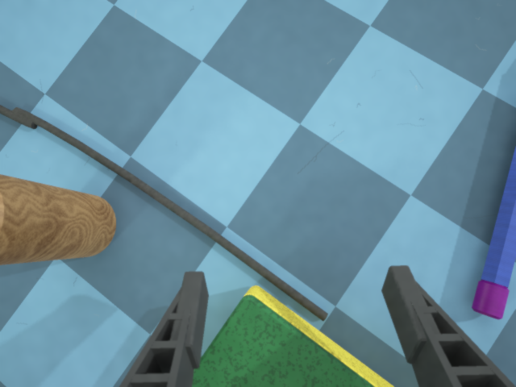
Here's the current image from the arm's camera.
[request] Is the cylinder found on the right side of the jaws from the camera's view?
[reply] No
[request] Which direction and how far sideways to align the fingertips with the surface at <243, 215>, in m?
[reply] Left by 0.019 metres
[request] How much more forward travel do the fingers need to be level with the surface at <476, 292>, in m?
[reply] Approx. 0.009 metres
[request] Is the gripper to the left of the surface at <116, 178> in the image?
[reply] No
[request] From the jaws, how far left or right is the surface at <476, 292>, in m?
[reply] Right by 0.076 metres
